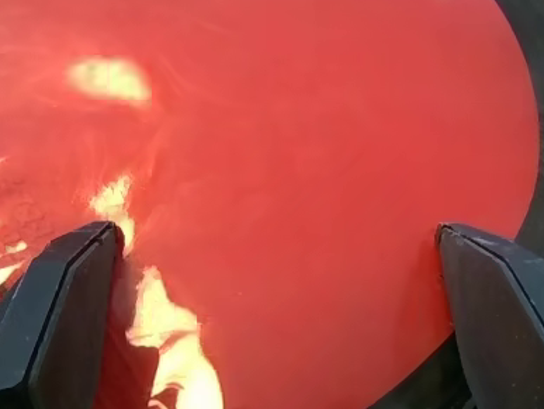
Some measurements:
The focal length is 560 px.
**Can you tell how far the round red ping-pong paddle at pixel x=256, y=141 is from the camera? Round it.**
About 0.14 m.

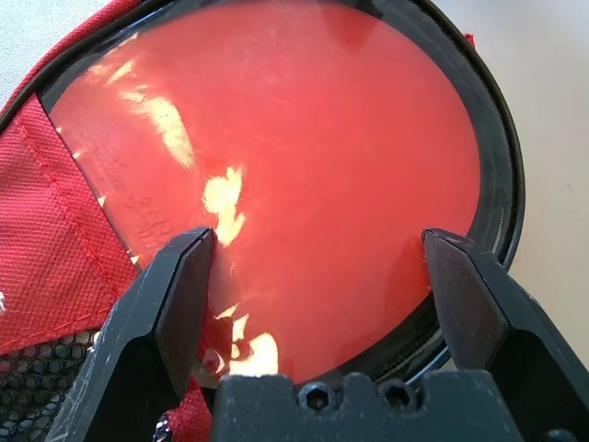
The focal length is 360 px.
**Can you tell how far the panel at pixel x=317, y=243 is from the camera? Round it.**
About 0.13 m.

